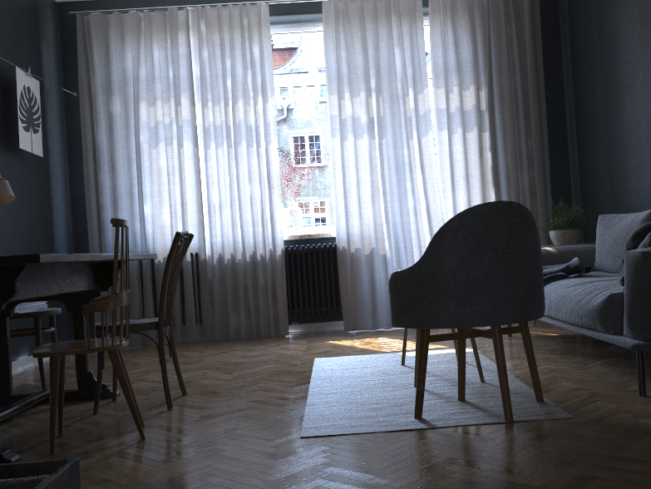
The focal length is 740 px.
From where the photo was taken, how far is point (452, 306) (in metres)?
2.69

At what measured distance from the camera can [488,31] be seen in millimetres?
6094

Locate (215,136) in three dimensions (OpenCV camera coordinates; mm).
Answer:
(-902, -887, 6116)

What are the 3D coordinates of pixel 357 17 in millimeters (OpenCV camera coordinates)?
(272, -1900, 6153)

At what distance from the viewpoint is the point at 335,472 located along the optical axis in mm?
2224

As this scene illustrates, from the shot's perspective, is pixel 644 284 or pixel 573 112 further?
pixel 573 112

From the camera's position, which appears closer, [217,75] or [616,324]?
[616,324]

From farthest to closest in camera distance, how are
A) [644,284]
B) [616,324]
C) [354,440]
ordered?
[616,324] → [644,284] → [354,440]

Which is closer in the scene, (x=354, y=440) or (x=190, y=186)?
(x=354, y=440)

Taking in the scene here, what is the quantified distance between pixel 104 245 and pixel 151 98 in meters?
1.28

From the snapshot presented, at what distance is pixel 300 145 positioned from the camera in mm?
6536

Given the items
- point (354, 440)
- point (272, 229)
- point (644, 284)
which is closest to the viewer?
point (354, 440)

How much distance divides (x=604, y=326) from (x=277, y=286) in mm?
3320

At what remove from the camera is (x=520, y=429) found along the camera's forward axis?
256 cm

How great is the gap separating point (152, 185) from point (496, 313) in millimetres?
4097

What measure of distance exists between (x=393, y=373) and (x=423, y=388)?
1.06 metres

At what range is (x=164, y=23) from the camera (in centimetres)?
618

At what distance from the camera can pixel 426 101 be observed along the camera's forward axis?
20.1 ft

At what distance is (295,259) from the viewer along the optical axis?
631cm

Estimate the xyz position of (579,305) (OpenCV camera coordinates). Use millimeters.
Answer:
(1207, 291, 3464)

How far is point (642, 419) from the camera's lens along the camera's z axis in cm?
257

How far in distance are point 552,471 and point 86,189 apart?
4957mm

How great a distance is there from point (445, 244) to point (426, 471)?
0.86 m
